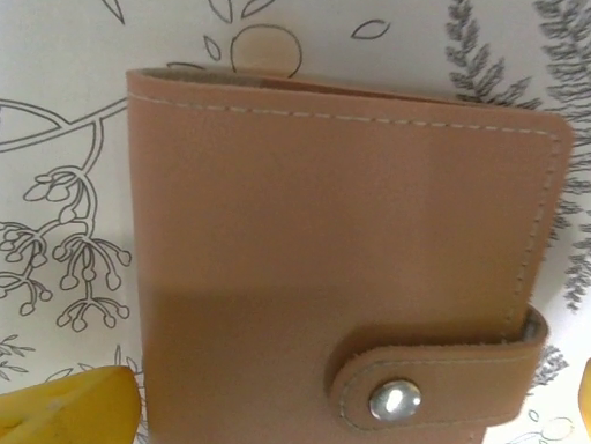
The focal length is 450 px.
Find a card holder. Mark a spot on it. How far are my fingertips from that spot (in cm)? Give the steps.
Where the fingertips would meet: at (358, 384), depth ≈ 9.4 cm
Card holder: at (342, 241), depth ≈ 7.3 cm
Forward = object depth − fingertip depth = 7.3 − 9.4 = -2.1 cm
Right of the fingertips ≈ -0.3 cm
Down from the fingertips ≈ -3.1 cm
Distance = √(forward² + right² + down²) = √((-2.1)² + (-0.3)² + (-3.1)²) = 3.8 cm
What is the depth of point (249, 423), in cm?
8.7
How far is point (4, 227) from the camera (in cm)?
9.0
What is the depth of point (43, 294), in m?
0.097
